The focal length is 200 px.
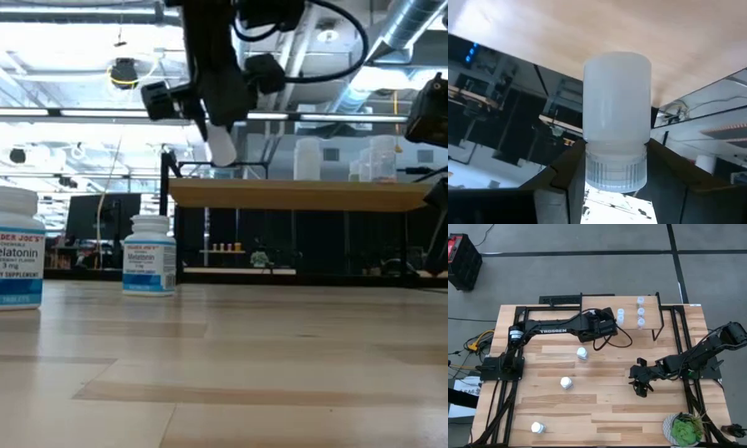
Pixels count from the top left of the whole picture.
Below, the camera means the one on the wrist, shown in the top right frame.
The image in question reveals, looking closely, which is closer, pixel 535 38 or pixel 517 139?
pixel 535 38

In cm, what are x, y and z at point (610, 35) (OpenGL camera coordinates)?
(0.9, 5.5, -14.4)

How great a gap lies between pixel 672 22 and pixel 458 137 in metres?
3.467

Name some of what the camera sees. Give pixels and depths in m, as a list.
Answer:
- pale translucent bottle (617, 118): 0.104 m

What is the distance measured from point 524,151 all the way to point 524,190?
3.202 meters

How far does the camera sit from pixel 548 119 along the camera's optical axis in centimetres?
236.1

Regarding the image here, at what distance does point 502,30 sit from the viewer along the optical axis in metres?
0.191

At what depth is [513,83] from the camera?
2884mm

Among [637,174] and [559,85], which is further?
[559,85]

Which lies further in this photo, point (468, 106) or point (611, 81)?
point (468, 106)

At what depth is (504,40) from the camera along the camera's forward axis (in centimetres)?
21.1

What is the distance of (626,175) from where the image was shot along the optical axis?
0.328 ft

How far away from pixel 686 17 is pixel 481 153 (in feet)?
11.176

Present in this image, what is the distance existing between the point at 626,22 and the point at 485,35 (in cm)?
16.9

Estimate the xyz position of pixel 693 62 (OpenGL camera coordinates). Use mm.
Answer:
(67, 35, -143)

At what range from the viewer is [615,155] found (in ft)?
0.334

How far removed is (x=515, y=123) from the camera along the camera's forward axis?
296.8cm

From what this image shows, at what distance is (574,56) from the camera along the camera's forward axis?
196 mm
